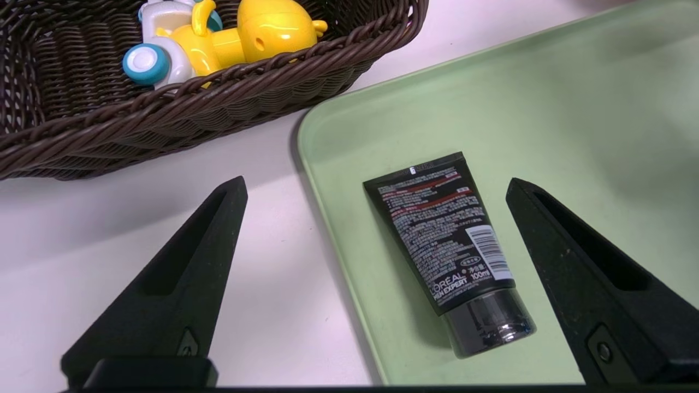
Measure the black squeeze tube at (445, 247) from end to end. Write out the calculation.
Real span ≈ 12.9 cm
Endpoints: (412, 166), (488, 349)
Apparent span = √((488 - 412)² + (349 - 166)²) = 198 px
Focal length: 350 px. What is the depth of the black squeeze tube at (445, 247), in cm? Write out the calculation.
Distance from the camera = focal length × real span / apparent span = 350 × 12.9 / 198 = 22.8 cm
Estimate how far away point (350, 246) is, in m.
0.24
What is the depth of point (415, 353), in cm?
22.5
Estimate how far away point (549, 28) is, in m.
0.30
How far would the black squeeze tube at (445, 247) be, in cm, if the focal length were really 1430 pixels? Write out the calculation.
Distance from the camera = focal length × real span / apparent span = 1430 × 12.9 / 198 = 93.2 cm
